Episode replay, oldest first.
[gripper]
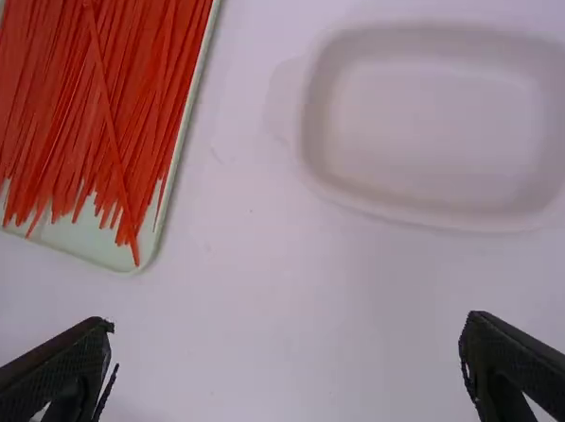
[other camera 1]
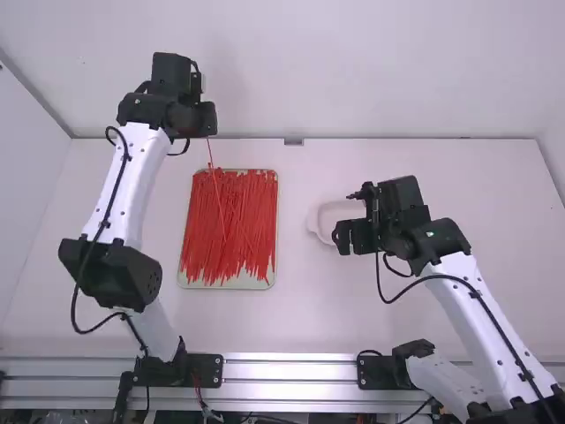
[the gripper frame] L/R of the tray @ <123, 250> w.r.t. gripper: left
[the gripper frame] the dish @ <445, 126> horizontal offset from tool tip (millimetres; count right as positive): 121
